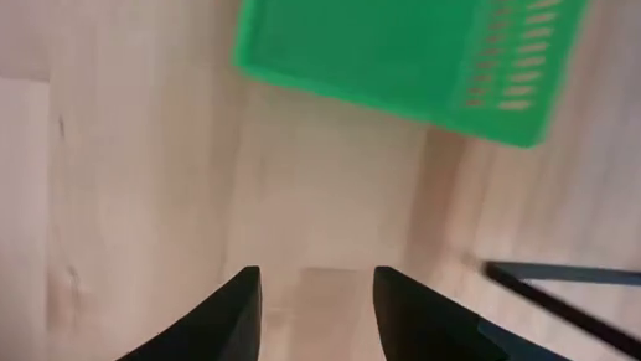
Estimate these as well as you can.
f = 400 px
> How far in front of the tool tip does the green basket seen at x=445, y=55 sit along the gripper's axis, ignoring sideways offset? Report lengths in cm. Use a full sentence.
Along the tool axis, the green basket seen at x=445, y=55 sits beyond the tool tip by 15.1cm.
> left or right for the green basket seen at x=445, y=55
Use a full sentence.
Measured against the claw, the green basket seen at x=445, y=55 lies right.
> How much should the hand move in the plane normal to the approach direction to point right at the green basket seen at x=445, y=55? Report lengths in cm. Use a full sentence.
To center the green basket seen at x=445, y=55 on the tool axis, the gripper moves 8.1cm right and 5.9cm up.
